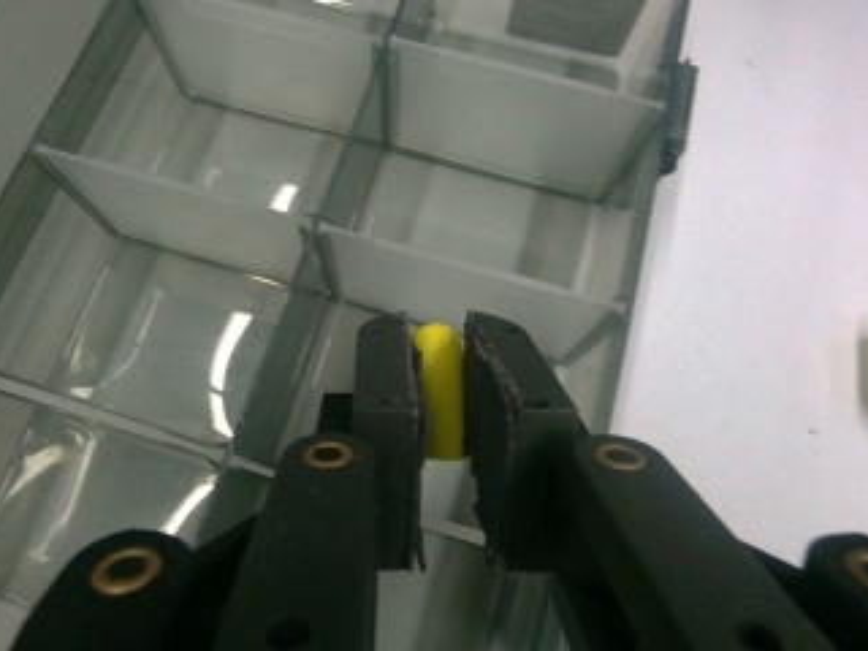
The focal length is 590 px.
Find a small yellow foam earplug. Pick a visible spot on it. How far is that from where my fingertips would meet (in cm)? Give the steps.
Where the fingertips would meet: pixel (435, 364), depth ≈ 11.4 cm
Small yellow foam earplug: pixel (435, 383), depth ≈ 9.1 cm
Forward = object depth - fingertip depth = 9.1 - 11.4 = -2.3 cm
Right of the fingertips ≈ -0.2 cm
Down from the fingertips ≈ 0.2 cm
Distance = √(forward² + right² + down²) = √((-2.3)² + (-0.2)² + 0.2²) = 2.3 cm
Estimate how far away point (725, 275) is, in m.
0.161
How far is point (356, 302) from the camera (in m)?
0.154
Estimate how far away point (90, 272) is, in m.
0.159
